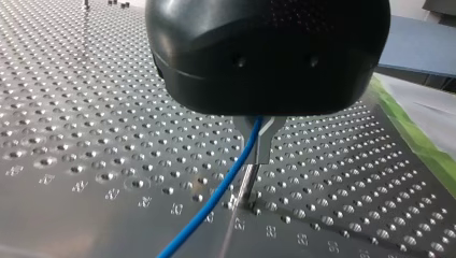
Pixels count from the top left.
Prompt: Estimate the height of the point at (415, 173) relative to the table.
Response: about 0.0 cm

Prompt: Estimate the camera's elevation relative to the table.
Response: about 13.6 cm

